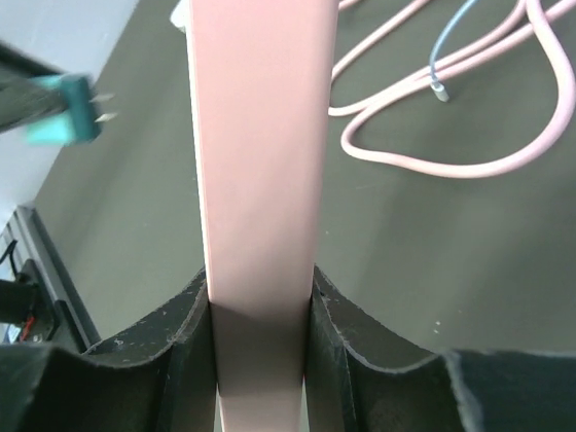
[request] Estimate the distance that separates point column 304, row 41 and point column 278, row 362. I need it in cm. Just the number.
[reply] 5.2
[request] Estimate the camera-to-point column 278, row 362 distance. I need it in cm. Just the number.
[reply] 6.4
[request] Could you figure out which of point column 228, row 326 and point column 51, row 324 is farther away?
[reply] point column 51, row 324
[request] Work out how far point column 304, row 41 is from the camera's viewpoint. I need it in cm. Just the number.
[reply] 6.5
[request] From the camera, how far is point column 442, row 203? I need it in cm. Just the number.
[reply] 27.7
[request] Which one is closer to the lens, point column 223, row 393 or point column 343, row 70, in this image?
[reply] point column 223, row 393
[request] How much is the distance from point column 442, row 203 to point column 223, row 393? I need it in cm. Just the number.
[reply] 26.0
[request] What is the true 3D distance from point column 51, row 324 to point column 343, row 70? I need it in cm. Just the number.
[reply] 50.2
